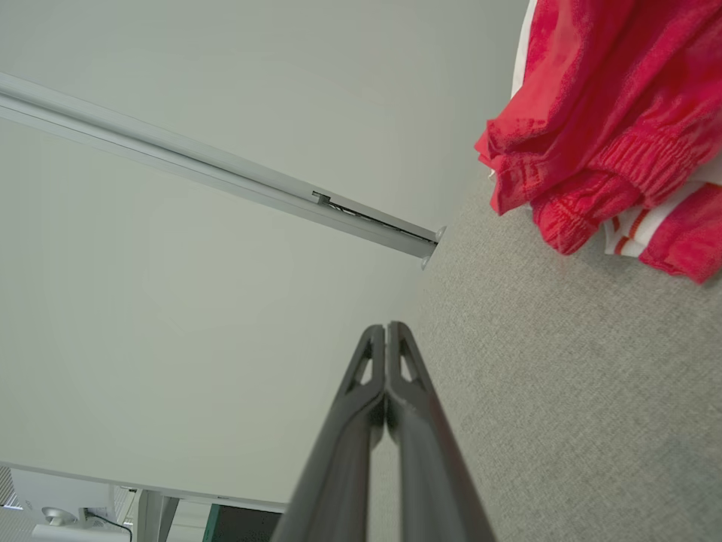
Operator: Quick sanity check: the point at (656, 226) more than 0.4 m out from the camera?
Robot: Nope
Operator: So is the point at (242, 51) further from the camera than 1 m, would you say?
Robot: Nope
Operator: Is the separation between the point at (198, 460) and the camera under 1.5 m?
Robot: Yep
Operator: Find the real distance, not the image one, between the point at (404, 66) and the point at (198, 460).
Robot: 1.071 m
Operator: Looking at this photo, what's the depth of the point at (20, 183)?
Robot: 0.636 m
